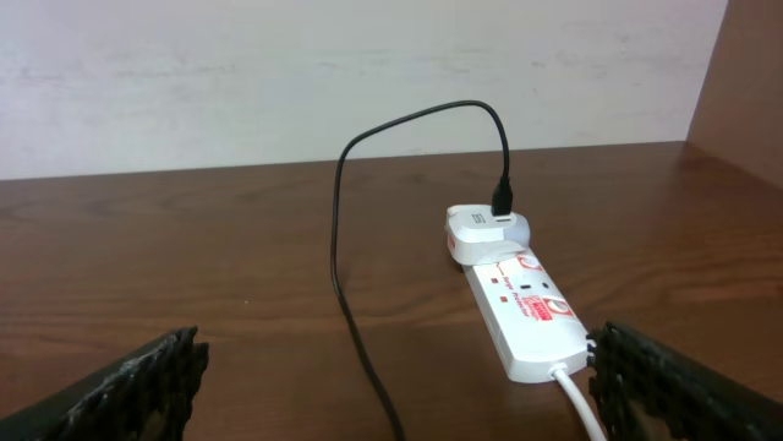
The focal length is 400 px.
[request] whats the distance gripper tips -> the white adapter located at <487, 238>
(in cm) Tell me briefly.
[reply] About 25.5 cm.
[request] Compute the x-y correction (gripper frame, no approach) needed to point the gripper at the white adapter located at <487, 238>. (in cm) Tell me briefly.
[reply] It's 8.2 cm right and 8.3 cm down.
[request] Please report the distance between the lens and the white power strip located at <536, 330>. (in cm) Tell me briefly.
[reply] 27.9 cm or so.
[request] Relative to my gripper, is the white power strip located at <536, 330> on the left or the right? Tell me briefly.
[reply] For the white power strip located at <536, 330>, it's right.
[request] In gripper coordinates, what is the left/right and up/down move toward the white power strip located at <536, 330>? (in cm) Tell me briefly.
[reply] Move the gripper 10.4 cm right and 11.6 cm down.
